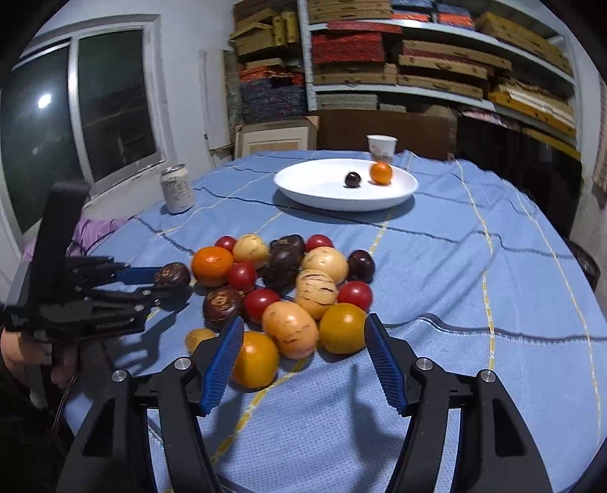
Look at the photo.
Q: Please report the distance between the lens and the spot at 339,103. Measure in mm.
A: around 1247 millimetres
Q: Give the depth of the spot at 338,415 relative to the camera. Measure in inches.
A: around 4.8 inches
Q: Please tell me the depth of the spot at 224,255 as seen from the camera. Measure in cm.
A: around 22.4 centimetres
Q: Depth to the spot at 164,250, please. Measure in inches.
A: around 11.8 inches
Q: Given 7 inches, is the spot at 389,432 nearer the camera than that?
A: yes
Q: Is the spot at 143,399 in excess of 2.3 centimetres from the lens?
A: yes
